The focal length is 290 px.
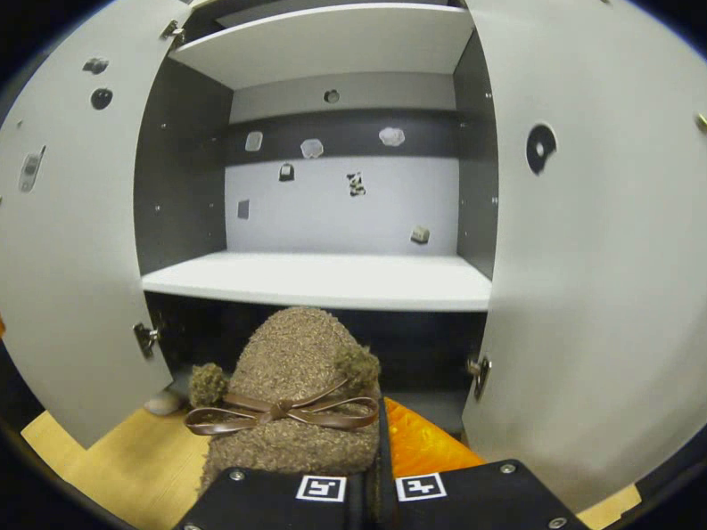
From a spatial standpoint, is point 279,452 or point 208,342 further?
point 208,342

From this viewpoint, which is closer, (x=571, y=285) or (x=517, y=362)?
(x=571, y=285)

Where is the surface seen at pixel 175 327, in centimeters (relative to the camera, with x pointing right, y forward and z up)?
(-31.0, 41.2, -12.1)

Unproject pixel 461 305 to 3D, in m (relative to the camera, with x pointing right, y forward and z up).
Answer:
(0.115, 0.285, -0.049)

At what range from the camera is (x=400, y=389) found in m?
0.39

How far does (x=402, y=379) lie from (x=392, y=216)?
35.2 centimetres

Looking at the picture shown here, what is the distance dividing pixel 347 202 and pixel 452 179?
0.22m

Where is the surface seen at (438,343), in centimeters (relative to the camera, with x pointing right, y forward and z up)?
(16.2, 51.2, -17.2)

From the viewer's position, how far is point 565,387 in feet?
0.41

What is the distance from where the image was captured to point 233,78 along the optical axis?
45.5 centimetres

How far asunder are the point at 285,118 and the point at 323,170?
163mm

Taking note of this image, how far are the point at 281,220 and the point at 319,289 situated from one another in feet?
1.04

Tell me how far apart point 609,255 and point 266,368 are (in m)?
0.19

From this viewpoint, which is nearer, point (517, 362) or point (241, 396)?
point (241, 396)

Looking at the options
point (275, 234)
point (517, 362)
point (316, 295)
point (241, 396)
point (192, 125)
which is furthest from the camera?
point (275, 234)

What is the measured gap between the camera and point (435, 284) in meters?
0.34

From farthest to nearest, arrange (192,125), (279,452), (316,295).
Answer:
(192,125), (316,295), (279,452)

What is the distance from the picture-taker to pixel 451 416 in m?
0.32

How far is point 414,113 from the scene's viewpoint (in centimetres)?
49.5

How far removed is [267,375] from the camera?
12.4 cm

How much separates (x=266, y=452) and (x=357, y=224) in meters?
0.53

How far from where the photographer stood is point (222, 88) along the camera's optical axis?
46.5 centimetres

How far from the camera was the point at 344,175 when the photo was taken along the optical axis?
54.9cm
